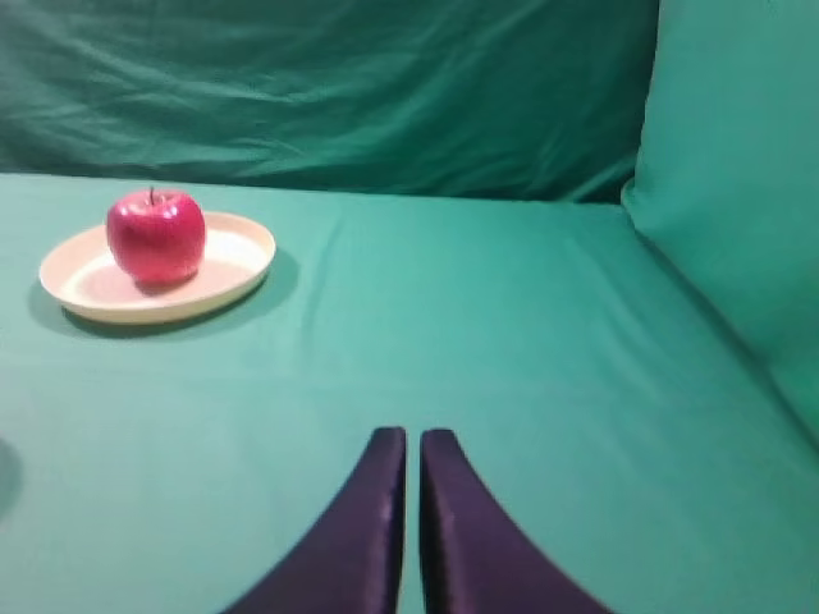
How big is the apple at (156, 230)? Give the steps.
Physical size ≈ 7.8 cm
Edge pixels: (156, 189), (156, 284)
Apparent size = 284 - 189 = 95 px
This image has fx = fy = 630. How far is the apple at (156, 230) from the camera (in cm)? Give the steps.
Depth = focal length * physical size / apparent size = 630 * 7.8 / 95 = 51.7 cm
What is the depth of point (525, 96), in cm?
69.9
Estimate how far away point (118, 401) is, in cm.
40.7
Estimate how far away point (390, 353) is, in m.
0.45
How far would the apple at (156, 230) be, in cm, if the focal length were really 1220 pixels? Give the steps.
Depth = focal length * physical size / apparent size = 1220 * 7.8 / 95 = 100.2 cm
